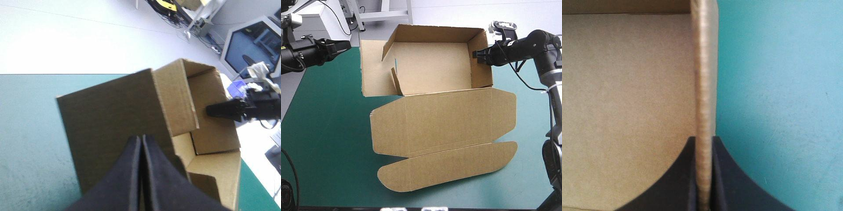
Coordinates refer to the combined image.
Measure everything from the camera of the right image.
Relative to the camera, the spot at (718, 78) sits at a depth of 39 centimetres.
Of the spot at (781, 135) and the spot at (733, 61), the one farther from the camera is the spot at (733, 61).
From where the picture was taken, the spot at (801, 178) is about 30 centimetres away.
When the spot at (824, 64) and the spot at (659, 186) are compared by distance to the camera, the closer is the spot at (659, 186).
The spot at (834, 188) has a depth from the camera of 29 centimetres.
